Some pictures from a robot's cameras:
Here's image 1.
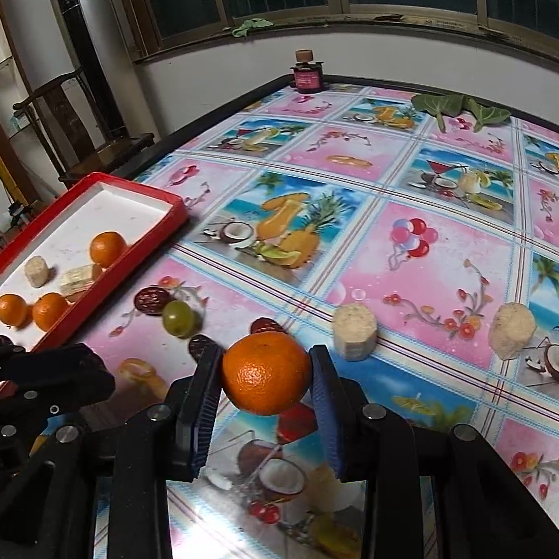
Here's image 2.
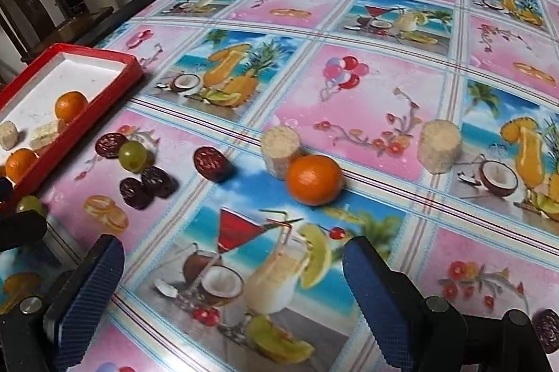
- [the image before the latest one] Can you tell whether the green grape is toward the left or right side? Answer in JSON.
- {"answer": "left"}
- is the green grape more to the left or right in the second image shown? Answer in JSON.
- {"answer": "left"}
